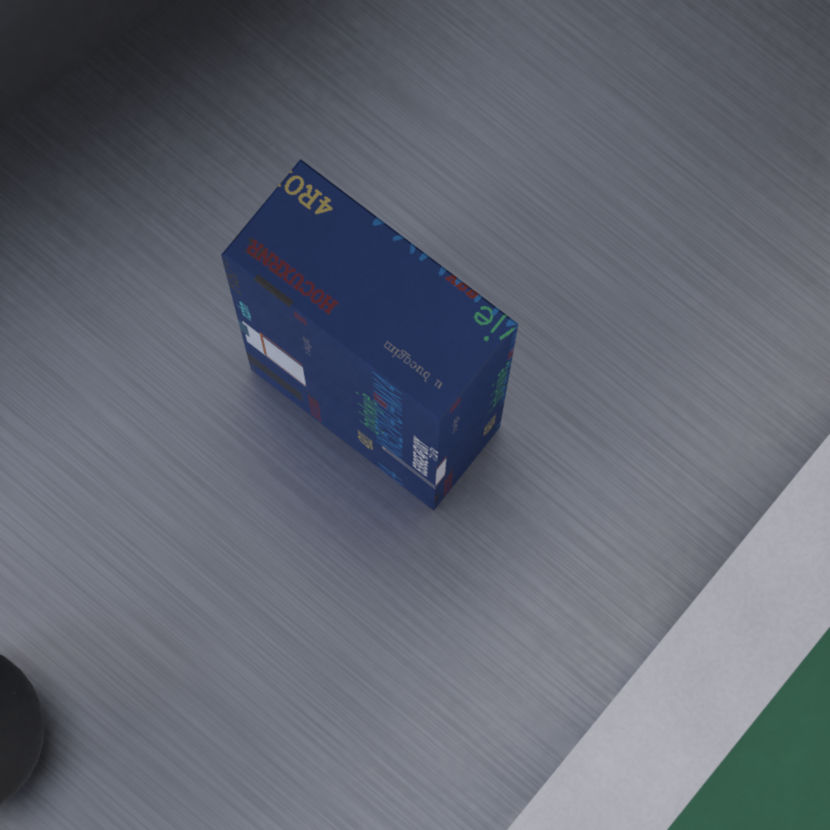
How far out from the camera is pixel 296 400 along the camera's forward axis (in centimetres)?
92.1

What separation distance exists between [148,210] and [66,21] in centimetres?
7.7

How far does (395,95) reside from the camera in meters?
0.95

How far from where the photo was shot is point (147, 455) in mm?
926

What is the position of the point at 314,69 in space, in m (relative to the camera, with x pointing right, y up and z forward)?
(-0.038, 0.130, 0.957)

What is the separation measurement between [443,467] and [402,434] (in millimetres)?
32

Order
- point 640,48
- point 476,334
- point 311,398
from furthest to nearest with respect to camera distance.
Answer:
point 640,48
point 311,398
point 476,334

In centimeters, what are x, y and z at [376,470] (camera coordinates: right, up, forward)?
(-1.4, -2.0, 92.5)

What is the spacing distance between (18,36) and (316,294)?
0.19m

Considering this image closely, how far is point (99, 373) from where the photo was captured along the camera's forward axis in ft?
3.06

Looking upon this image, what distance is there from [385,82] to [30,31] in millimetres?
137

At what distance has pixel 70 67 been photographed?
3.123ft

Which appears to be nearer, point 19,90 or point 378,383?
point 378,383

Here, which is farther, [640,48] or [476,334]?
[640,48]

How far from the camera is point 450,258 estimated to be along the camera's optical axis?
3.091ft

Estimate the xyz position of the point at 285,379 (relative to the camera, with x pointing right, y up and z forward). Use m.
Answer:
(-0.045, 0.012, 0.898)

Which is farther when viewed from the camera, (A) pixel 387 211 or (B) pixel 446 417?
(A) pixel 387 211

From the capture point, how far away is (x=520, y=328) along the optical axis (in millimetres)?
937

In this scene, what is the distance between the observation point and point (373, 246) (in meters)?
0.78

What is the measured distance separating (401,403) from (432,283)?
39 mm

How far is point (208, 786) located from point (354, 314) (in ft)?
0.69

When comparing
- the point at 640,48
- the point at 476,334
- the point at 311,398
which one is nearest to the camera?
the point at 476,334

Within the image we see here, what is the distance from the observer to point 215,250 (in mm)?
942
